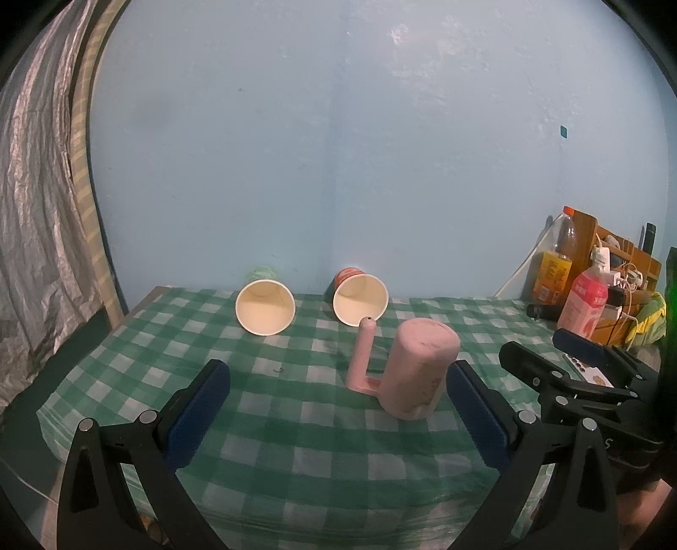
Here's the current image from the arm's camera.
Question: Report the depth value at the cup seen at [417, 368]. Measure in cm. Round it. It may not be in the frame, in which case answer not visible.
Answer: 22

